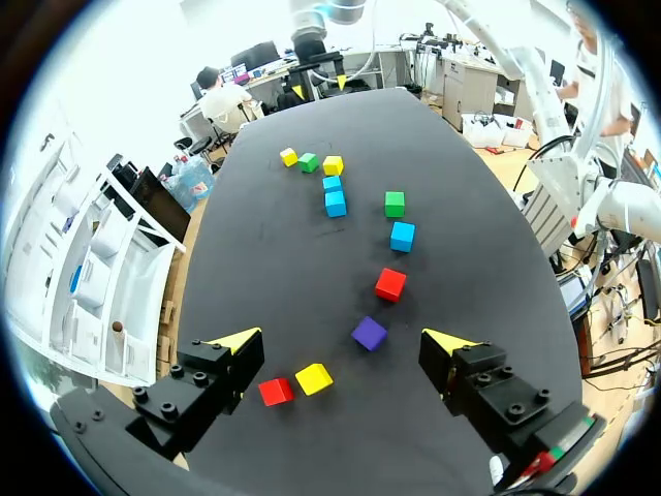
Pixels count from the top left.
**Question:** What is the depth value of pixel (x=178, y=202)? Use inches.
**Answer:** 62.9

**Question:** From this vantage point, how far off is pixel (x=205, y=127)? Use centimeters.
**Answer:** 217.0

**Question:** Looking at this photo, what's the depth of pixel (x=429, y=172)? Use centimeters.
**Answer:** 39.2

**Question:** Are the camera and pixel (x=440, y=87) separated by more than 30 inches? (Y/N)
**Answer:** Y.

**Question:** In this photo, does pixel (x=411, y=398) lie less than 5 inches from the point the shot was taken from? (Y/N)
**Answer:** N.

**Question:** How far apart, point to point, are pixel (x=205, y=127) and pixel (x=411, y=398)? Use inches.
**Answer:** 131.3

